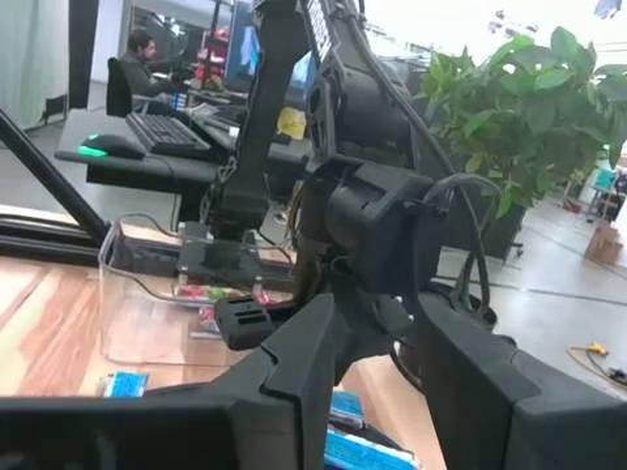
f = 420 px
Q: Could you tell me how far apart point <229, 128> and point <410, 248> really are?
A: 0.984 meters.
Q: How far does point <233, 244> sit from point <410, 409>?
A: 0.345 meters.
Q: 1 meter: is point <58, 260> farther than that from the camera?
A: No.
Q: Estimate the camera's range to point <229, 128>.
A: 1.145 meters.
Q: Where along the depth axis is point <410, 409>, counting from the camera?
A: 0.473 meters.
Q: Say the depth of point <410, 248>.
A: 0.248 meters.
